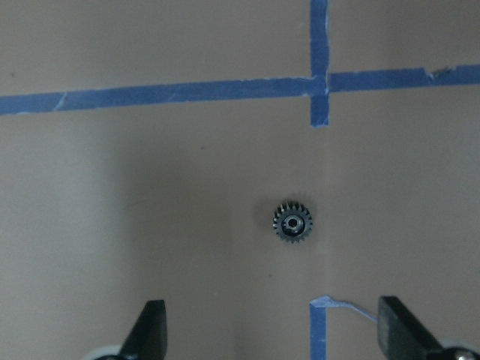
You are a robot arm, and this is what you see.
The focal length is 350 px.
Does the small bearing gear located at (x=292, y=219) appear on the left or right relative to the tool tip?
right
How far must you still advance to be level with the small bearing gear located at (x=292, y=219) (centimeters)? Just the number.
3.8
